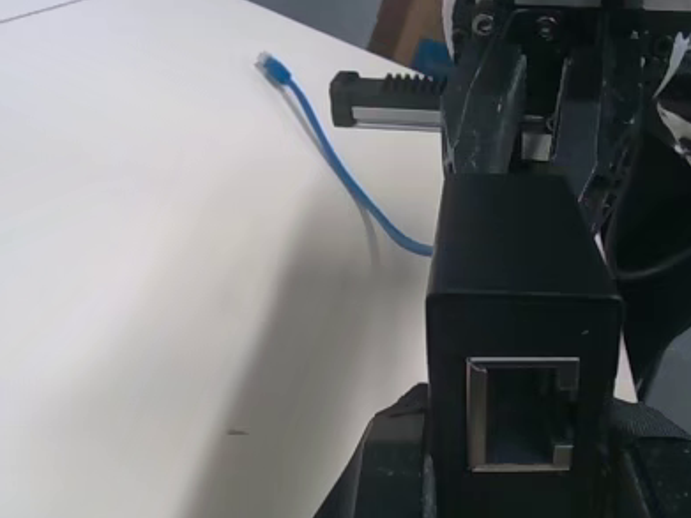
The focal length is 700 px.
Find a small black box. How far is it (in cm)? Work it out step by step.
Position in the image: (516, 403)
Opposite edges: (432, 427), (605, 427)
Apparent span = 605 - 432 = 173 px
Actual span: about 1.9 cm
Depth = focal length * actual span / apparent span = 700 * 1.9 / 173 = 7.7 cm
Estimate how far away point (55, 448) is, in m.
0.196
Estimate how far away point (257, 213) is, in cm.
33.2
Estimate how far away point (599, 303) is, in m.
0.073
